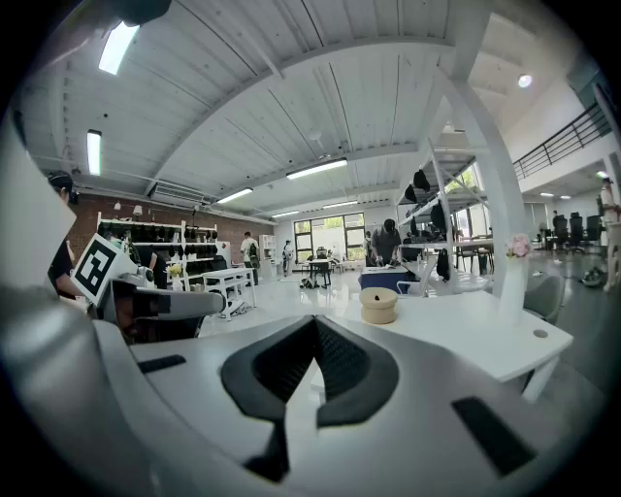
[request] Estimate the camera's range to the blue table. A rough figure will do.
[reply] Estimated at 1.9 metres.
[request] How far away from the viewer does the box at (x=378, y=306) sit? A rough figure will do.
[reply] Looks like 0.5 metres.
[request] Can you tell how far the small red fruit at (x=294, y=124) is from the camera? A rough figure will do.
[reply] I can't answer that: there isn't a small red fruit in the photo.
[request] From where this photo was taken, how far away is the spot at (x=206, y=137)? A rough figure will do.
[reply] 1.7 metres, roughly.
